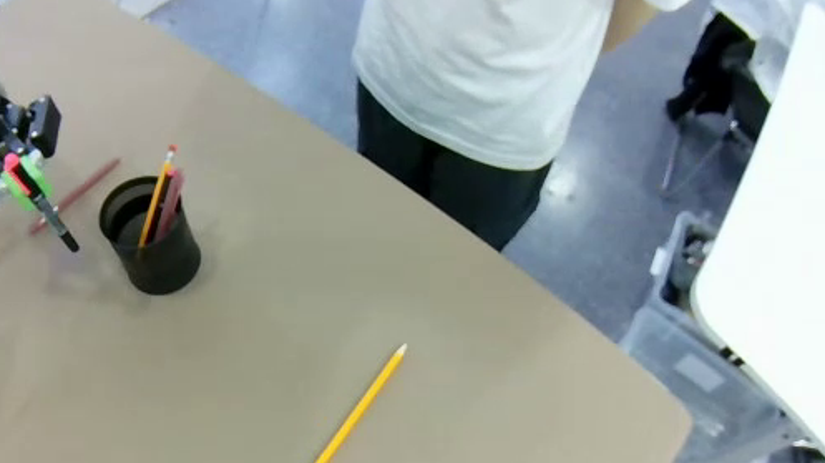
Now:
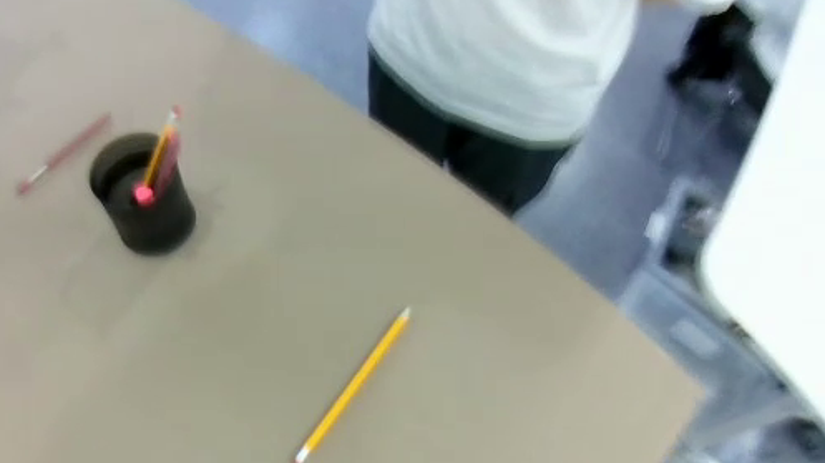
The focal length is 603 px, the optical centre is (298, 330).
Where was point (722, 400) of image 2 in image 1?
[726, 433]
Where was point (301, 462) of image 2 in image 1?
out of view
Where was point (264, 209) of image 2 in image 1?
[267, 250]
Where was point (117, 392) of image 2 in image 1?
[124, 426]
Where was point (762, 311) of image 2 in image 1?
[757, 338]
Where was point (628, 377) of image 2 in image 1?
[623, 407]
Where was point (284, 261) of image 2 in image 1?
[286, 300]
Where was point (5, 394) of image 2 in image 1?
[16, 426]
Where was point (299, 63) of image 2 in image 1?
[305, 107]
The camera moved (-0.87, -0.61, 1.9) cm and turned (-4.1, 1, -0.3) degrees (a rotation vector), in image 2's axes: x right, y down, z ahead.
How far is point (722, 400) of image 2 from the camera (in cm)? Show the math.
Match in image 1: (726, 433)
Lens distortion: too large to triangulate
Depth by eye: about 142.6 cm
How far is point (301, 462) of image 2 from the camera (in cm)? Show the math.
Match in image 1: out of view, so can't triangulate
Depth by eye: about 51.9 cm
